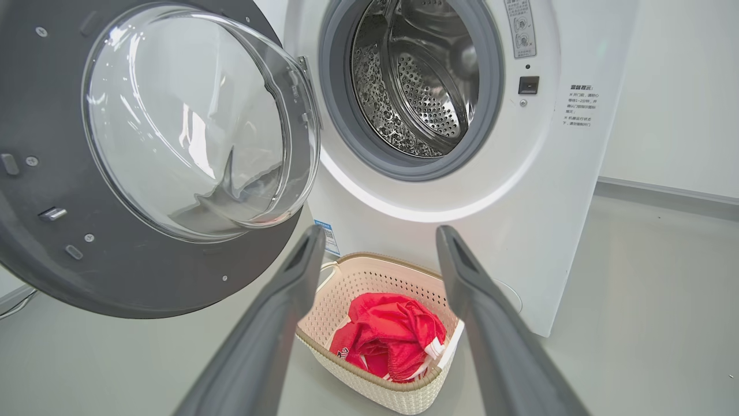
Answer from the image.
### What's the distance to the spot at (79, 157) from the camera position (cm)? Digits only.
22.9

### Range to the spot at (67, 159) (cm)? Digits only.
22.1

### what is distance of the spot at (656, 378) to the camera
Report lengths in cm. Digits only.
44.0

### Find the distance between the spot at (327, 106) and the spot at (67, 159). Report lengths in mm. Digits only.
401

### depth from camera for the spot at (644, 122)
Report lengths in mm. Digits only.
742

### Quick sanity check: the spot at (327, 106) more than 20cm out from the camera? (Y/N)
Y

